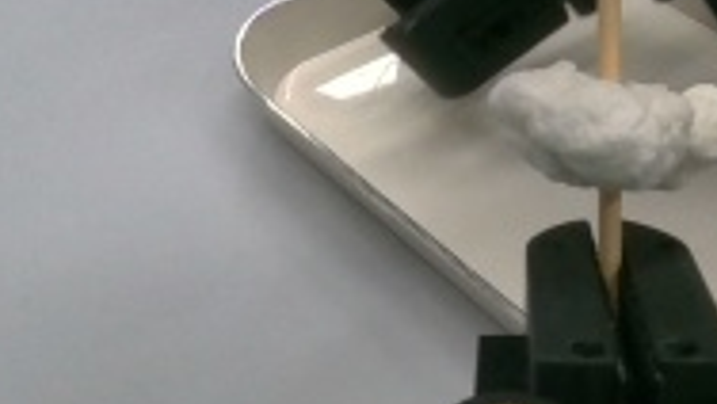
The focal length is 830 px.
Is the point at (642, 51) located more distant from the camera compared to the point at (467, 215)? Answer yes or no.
yes

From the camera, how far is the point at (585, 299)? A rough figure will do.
3 inches

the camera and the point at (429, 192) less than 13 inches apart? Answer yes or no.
yes

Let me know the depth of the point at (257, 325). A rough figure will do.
7 inches

